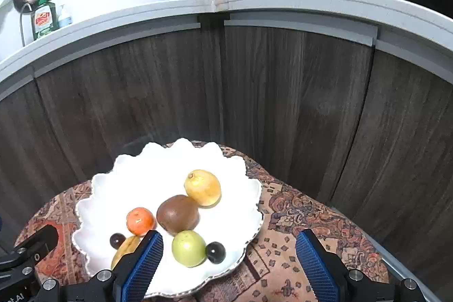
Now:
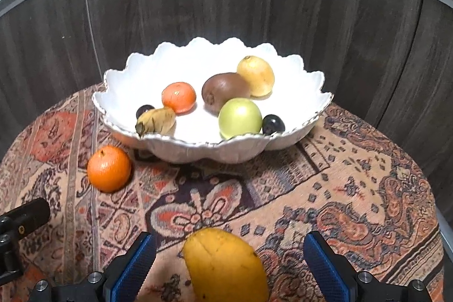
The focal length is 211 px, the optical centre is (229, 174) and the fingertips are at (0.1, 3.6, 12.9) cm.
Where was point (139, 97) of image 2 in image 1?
[109, 223]
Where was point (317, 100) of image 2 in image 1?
[254, 223]
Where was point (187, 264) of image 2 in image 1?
out of view
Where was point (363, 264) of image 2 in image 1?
out of view
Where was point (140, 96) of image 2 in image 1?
[110, 220]
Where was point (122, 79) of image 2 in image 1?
[91, 207]
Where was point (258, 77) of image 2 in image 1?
[203, 194]
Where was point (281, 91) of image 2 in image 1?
[225, 204]
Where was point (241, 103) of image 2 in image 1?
[187, 238]
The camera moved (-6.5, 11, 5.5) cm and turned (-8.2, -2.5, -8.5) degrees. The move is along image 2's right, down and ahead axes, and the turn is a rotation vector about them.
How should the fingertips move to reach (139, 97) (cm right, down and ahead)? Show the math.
In image 1: (109, 223)
Lens distortion: too large to triangulate
Depth ~ 26.2 cm
Right of the camera ~ -12.6 cm
Down from the camera ~ -10.7 cm
From the fingertips = (right, down, depth) - fingertips = (-12.6, -10.7, 26.2) - (0.1, 3.6, 12.9) = (-12.7, -14.3, 13.3) cm
Between the fingers? no
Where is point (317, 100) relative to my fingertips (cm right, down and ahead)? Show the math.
In image 1: (254, 223)
Lens distortion: too large to triangulate
Depth ~ 21.3 cm
Right of the camera ~ 10.0 cm
Down from the camera ~ -8.3 cm
From the fingertips = (right, down, depth) - fingertips = (10.0, -8.3, 21.3) - (0.1, 3.6, 12.9) = (9.9, -11.9, 8.4) cm
Between the fingers? no
